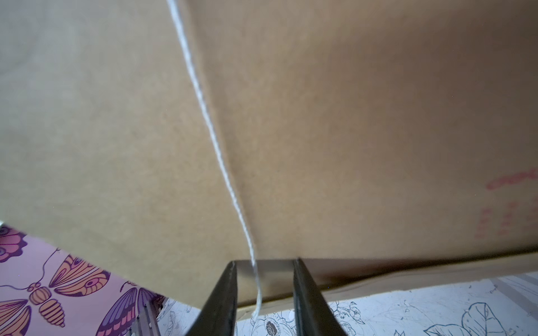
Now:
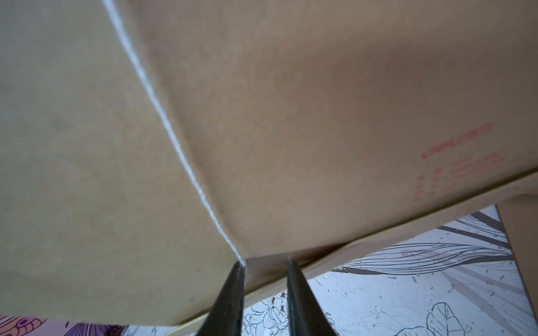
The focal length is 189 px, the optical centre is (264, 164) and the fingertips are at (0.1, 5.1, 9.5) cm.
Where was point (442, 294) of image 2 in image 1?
[481, 294]
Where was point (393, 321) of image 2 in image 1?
[423, 316]
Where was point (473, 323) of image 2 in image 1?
[518, 327]
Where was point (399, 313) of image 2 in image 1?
[431, 309]
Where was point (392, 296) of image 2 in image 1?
[423, 291]
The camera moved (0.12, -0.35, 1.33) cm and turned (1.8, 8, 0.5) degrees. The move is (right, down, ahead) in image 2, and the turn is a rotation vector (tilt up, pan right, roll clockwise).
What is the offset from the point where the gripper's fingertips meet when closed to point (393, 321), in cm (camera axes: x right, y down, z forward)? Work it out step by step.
Match in image 1: (423, 316)
Lens distortion: small
Corrected for the turn = (423, 316) rotated by (-1.8, -8, -0.5) degrees = (387, 309)
Parallax in y = 309 - 321 = -12 px
Pixels from centre = 309 - 164 = 145 px
Depth = (focal length * move down - pixels from centre * move ahead) / parallax = (189 * (-0.35) - 145 * 1.33) / (-12) = (-66.15 - 192.85) / (-12) = -259 / (-12) = 21.6 cm
Right of the camera ~ 14.8 cm
Down from the camera ~ 16.7 cm
From the fingertips = (right, down, depth) - fingertips = (14.8, 16.7, 21.6) - (0.1, 5.1, 9.5) = (14.7, 11.6, 12.1) cm
Would the fingertips close on that exact spot? no
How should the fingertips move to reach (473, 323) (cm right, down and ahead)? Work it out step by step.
Match in image 1: (518, 327)
Lens distortion: small
Corrected for the turn = (518, 327) rotated by (-1.8, -8, -0.5) degrees = (461, 309)
Parallax in y = 309 - 323 = -14 px
Pixels from centre = 309 - 164 = 145 px
Depth = (focal length * move down - pixels from centre * move ahead) / parallax = (189 * (-0.35) - 145 * 1.33) / (-14) = (-66.15 - 192.85) / (-14) = -259 / (-14) = 18.5 cm
Right of the camera ~ 20.5 cm
Down from the camera ~ 14.5 cm
From the fingertips = (right, down, depth) - fingertips = (20.5, 14.5, 18.5) - (0.1, 5.1, 9.5) = (20.4, 9.4, 9.0) cm
Would the fingertips close on that exact spot? no
